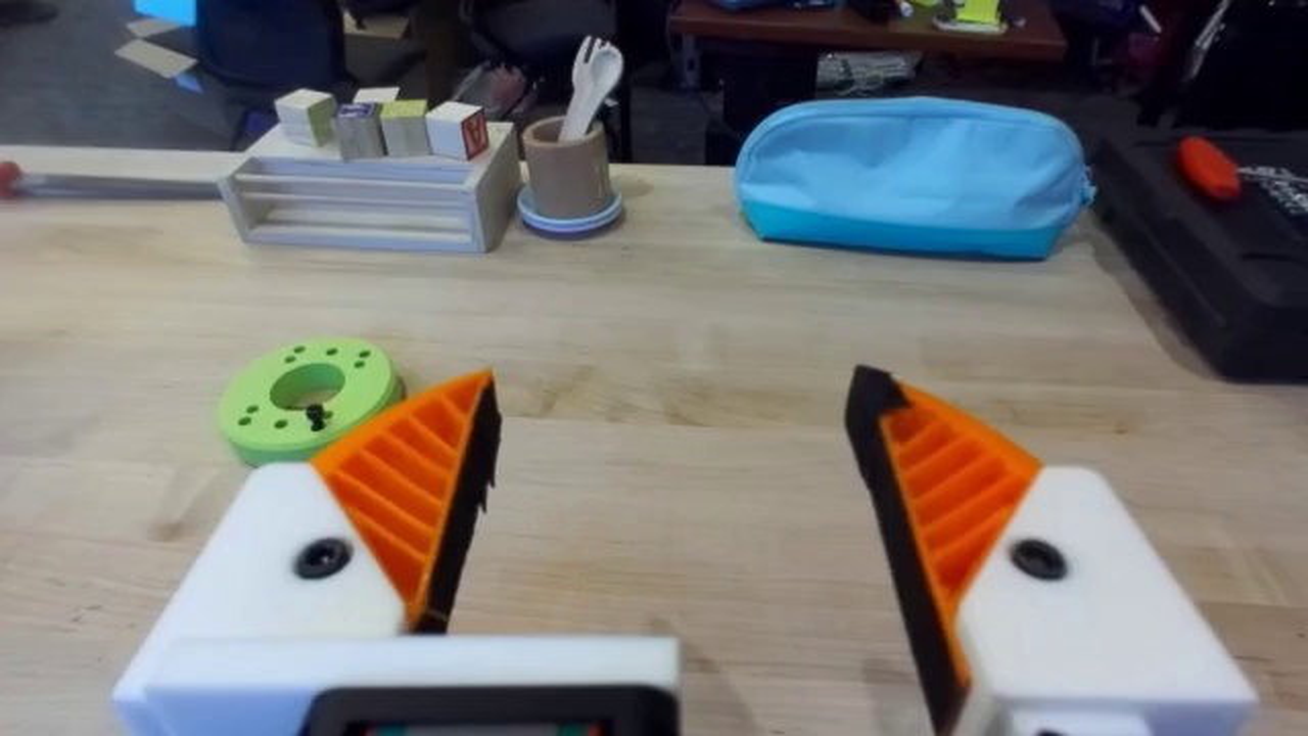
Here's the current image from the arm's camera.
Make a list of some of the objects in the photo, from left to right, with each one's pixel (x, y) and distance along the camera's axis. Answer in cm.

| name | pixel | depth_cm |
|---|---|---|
| orange handled tool | [15, 182] | 59.2 |
| black office chair | [258, 52] | 183.1 |
| wooden box | [285, 191] | 53.4 |
| green plastic ring | [293, 401] | 41.2 |
| wooden letter block | [305, 117] | 53.3 |
| wooden letter block | [356, 125] | 51.8 |
| wooden letter block | [403, 123] | 52.2 |
| wooden letter block | [454, 129] | 51.6 |
| wooden cup | [567, 180] | 52.7 |
| blue pencil case | [937, 176] | 50.2 |
| orange handled tool | [1202, 162] | 47.9 |
| black tool case | [1233, 274] | 41.1 |

